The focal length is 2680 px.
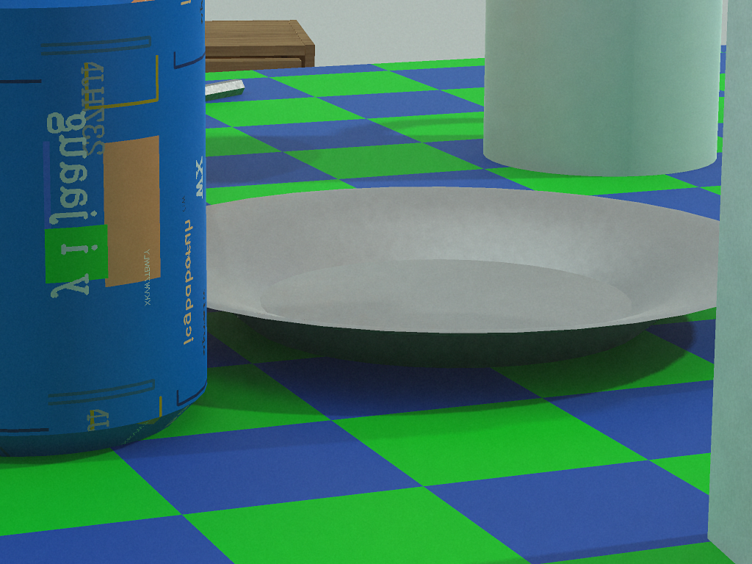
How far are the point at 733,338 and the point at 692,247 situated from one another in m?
0.20

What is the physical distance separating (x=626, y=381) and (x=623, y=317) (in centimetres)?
4.1

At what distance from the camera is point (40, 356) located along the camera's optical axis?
1.686 ft

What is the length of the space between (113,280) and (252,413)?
54mm

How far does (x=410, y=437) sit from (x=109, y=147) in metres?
0.09

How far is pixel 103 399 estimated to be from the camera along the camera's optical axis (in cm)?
52.1

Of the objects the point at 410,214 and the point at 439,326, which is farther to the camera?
the point at 410,214

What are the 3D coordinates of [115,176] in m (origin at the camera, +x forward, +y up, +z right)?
(0.512, 0.020, -0.050)

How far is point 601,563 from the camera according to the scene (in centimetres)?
46.6

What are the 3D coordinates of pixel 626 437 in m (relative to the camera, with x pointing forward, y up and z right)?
(0.541, -0.031, 0.050)

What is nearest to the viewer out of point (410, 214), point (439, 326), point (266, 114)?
point (439, 326)

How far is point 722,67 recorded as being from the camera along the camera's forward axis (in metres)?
1.03

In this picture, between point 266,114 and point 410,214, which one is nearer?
point 410,214

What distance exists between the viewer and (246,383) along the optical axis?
578 mm

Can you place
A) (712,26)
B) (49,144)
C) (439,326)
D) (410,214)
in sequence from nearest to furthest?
(49,144) < (439,326) < (410,214) < (712,26)

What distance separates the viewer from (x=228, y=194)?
0.78 meters

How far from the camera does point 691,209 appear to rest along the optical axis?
0.76 meters

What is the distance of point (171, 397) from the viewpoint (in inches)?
20.98

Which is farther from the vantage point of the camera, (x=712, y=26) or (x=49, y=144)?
(x=712, y=26)

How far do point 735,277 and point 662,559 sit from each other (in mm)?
51

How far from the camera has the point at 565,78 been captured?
80.6 cm

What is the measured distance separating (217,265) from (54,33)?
5.95 inches

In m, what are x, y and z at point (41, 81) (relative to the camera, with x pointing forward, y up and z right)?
(0.502, 0.038, -0.063)
